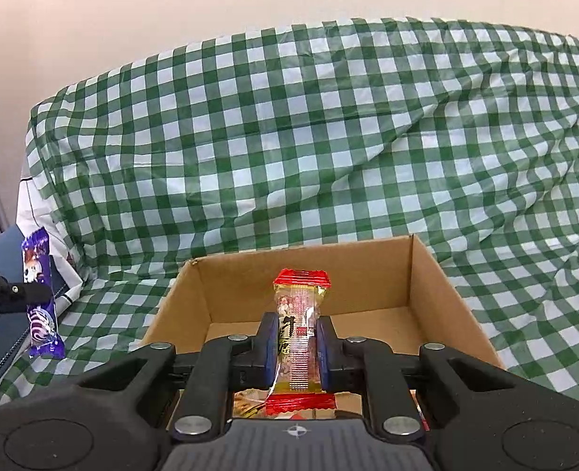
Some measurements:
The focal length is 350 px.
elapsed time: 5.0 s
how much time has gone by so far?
5.0 seconds have gone by.
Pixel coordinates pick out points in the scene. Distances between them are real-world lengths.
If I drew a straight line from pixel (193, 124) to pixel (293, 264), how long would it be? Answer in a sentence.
I get 0.379 m.
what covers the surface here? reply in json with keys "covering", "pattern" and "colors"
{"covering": "cloth", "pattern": "checkered", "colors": ["green", "white"]}
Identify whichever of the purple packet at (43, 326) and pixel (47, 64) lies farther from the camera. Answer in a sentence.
That would be pixel (47, 64).
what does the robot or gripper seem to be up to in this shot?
it seems to be putting a packet into a cardboard box or taking it out.
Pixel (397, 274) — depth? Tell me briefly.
Estimated at 0.428 m.
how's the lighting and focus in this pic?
bright and mostly sharp
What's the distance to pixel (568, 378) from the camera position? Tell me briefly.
Roughly 0.297 m.
